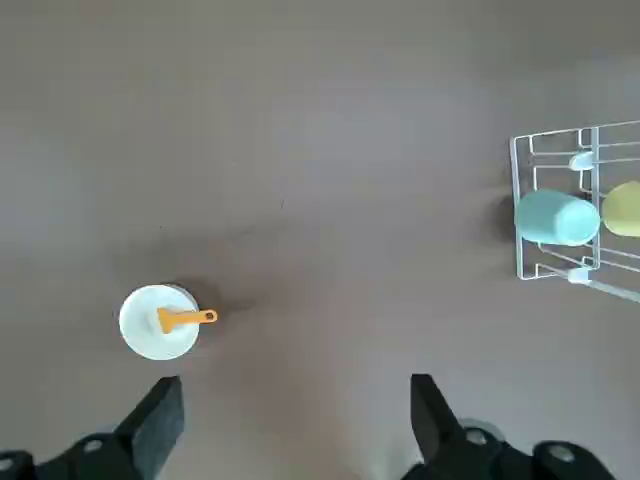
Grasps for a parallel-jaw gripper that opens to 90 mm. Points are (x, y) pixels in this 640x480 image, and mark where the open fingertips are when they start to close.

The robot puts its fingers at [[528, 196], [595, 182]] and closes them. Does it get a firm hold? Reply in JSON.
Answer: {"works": false, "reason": "misses"}

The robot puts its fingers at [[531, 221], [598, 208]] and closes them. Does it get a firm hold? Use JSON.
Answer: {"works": true}

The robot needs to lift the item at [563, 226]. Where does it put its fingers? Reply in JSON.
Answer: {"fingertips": [[556, 250], [572, 188]]}

